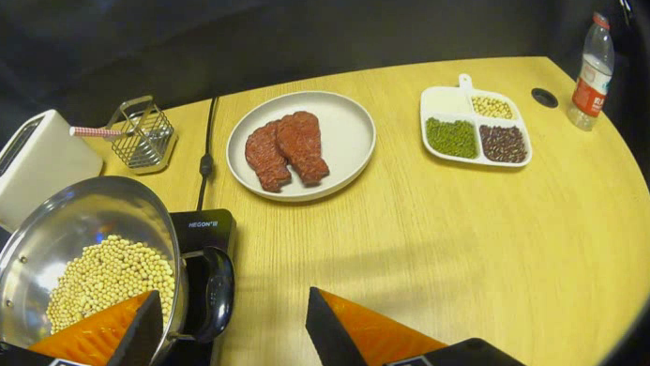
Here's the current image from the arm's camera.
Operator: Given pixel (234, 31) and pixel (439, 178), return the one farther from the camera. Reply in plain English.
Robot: In this photo, of pixel (234, 31) and pixel (439, 178), the more distant one is pixel (234, 31).
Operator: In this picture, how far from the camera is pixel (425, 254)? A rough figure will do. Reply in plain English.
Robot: Relative to the camera, pixel (425, 254) sits at a depth of 0.30 m.
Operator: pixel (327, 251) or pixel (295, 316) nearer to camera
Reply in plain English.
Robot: In this photo, of pixel (327, 251) and pixel (295, 316), the one closer to the camera is pixel (295, 316).
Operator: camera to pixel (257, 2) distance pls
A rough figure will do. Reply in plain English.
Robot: The depth of pixel (257, 2) is 0.41 m.
